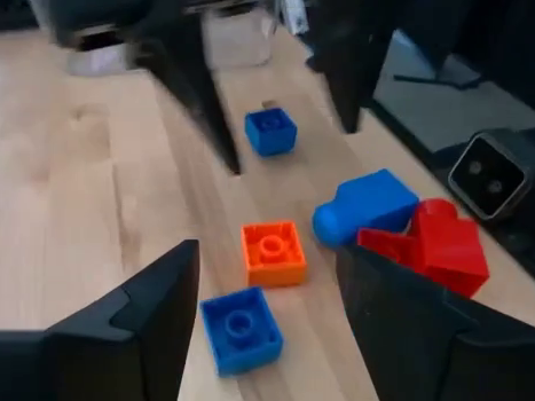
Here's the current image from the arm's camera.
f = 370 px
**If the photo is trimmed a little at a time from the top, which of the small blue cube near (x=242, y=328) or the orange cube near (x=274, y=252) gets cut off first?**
The orange cube

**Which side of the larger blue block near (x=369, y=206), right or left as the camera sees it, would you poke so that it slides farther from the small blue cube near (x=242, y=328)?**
Left

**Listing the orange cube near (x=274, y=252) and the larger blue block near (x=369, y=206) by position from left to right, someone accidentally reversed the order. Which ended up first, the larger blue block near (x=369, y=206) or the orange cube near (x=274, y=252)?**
The larger blue block

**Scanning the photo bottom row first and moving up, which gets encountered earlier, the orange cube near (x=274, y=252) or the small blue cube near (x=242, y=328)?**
The small blue cube

